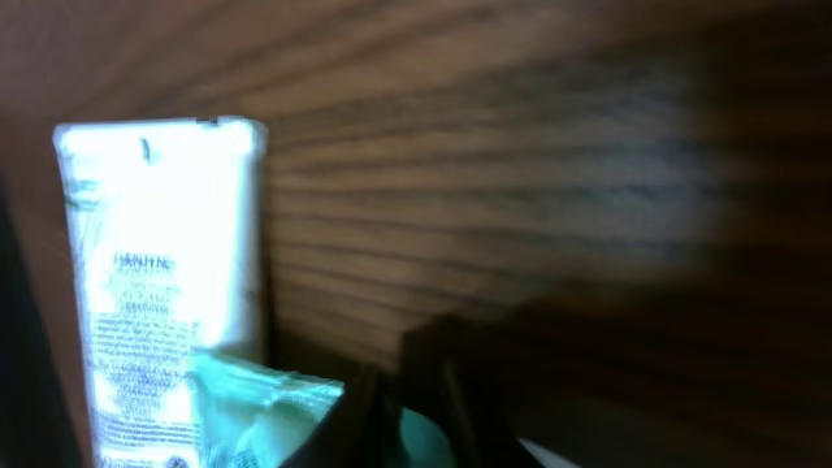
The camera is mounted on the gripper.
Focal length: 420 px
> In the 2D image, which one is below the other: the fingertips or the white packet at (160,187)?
the fingertips
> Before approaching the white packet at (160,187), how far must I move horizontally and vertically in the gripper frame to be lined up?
left by 75 millimeters, up by 32 millimeters
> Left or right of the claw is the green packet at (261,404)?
left
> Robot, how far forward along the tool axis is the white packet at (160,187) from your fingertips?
46 millimeters
